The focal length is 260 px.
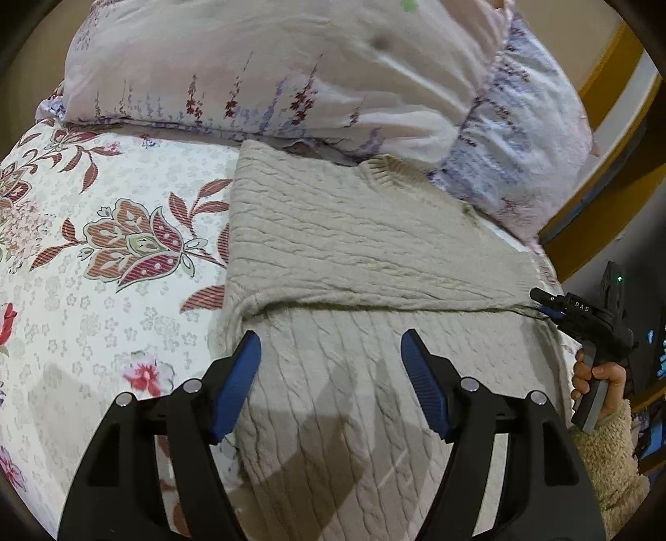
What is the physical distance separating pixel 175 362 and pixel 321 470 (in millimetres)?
88

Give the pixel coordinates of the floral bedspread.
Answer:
[104, 258]

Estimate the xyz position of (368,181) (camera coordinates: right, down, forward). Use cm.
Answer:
(3.9, -9.6, 25.9)

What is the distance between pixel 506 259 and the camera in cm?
33.5

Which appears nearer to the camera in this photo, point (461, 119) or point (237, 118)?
point (237, 118)

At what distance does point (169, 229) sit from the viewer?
0.464 ft

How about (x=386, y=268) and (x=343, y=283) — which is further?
(x=386, y=268)

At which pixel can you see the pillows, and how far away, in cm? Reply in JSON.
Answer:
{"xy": [291, 75], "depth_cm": 16.9}

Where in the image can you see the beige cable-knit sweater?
(353, 250)

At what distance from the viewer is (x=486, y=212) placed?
417 mm

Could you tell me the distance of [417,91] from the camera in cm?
21.2

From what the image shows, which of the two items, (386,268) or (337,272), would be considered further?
(386,268)

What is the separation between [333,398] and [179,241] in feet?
0.428

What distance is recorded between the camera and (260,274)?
0.433 feet

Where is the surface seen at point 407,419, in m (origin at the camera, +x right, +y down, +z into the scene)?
(0.046, 0.089, 0.130)

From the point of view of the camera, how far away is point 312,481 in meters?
0.091

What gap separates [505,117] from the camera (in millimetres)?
276

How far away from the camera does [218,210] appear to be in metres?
0.169

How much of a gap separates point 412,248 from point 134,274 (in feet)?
0.664

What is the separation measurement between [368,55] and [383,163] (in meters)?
0.123
